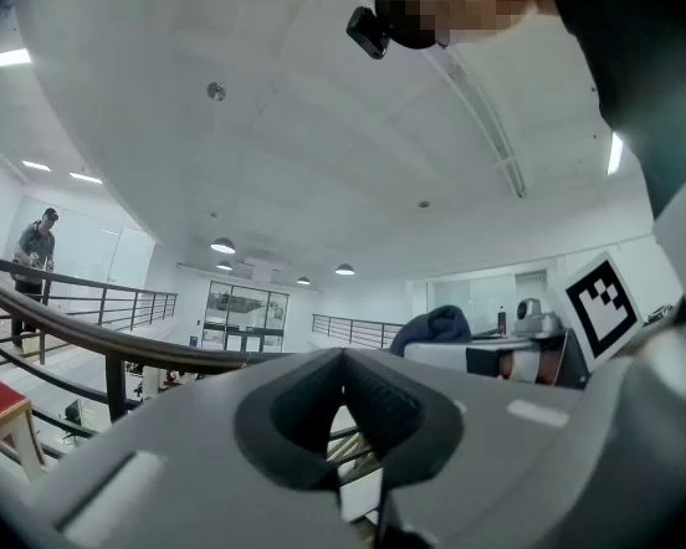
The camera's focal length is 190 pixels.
distance from camera to the spot at (283, 298)? 7.72 metres
Report the depth value at the spot at (466, 155). 2.09 metres
distance camera the spot at (245, 188) 3.21 metres
Measured from the camera, is the spot at (456, 298) farther than the spot at (270, 251)? Yes or no? no
farther from camera: the spot at (211, 133) than the spot at (378, 191)? Yes or no? no
Tell me how far it is between the spot at (466, 155) and the spot at (245, 188). 3.84 metres
